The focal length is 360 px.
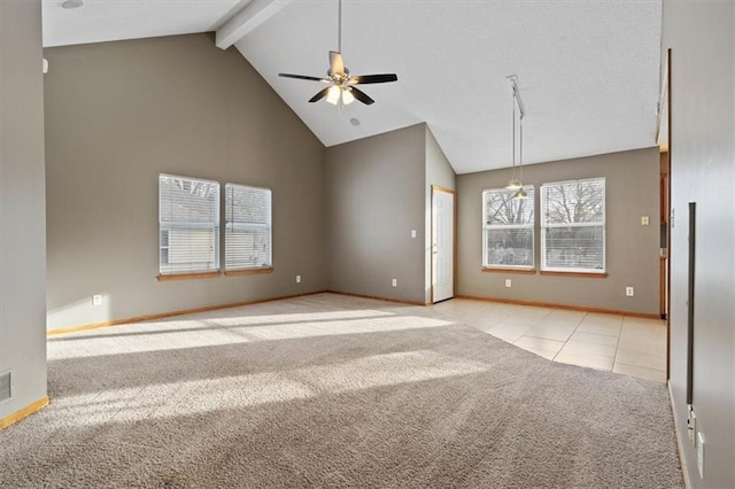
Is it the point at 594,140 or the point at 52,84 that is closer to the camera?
the point at 52,84

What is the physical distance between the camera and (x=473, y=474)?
1769 mm

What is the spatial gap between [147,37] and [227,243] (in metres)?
3.17

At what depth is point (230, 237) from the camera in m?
6.19

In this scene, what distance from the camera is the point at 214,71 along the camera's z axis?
233 inches

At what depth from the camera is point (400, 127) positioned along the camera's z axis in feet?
21.6

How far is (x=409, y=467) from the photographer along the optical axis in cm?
183

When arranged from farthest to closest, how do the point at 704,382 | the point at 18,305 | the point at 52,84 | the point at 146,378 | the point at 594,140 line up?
1. the point at 594,140
2. the point at 52,84
3. the point at 146,378
4. the point at 18,305
5. the point at 704,382

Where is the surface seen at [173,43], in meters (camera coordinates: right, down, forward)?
(-2.89, -3.01, 5.42)

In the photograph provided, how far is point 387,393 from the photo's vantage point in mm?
2719

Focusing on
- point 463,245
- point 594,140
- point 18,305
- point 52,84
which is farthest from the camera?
point 463,245

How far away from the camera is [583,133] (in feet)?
17.9

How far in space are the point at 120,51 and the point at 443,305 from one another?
6.11 meters

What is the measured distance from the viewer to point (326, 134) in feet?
24.7

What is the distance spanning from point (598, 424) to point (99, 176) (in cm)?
581

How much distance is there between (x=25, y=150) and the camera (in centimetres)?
238

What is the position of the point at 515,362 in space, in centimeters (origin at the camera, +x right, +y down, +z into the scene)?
(139, 111, 341)

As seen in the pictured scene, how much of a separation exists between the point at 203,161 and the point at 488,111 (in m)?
4.51

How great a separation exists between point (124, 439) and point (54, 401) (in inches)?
37.9

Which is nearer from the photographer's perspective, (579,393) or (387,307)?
(579,393)

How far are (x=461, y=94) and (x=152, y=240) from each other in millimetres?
4970

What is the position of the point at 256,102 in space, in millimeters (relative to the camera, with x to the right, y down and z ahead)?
(-2005, -2566, 6562)

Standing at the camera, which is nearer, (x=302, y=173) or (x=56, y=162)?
(x=56, y=162)
